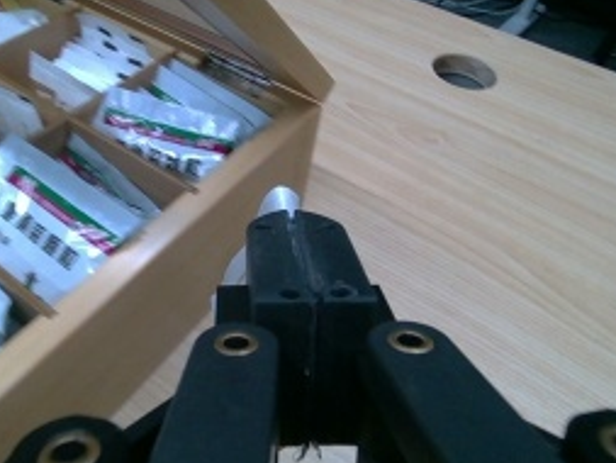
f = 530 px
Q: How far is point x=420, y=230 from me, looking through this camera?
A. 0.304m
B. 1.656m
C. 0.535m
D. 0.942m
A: A
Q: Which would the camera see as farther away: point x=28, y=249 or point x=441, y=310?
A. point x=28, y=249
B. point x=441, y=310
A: B
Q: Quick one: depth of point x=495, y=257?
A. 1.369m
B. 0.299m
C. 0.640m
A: B
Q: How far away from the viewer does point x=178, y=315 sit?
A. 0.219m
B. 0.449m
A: A
